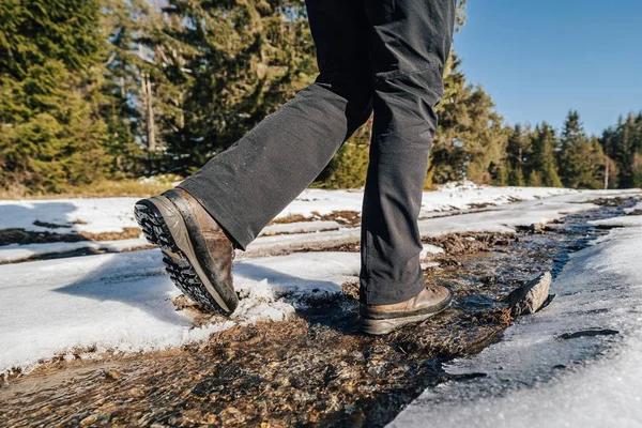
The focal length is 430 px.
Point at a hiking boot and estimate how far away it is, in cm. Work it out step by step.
Location: (190, 248)
Endpoints: (155, 196), (232, 311)
Size in the image = sqrt((232 - 155)**2 + (311 - 196)**2) = 138 px
Actual size ~ 26.9 cm
Distance = focal length * actual size / size in the image = 430 * 26.9 / 138 = 83.8 cm
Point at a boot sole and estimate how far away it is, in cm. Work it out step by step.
Location: (178, 251)
Endpoints: (144, 199), (226, 315)
Size in the image = sqrt((226 - 144)**2 + (315 - 199)**2) = 142 px
Actual size ~ 27.1 cm
Distance = focal length * actual size / size in the image = 430 * 27.1 / 142 = 82.1 cm
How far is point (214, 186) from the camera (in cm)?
87.8
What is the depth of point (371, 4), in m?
0.90
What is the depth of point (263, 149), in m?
0.92
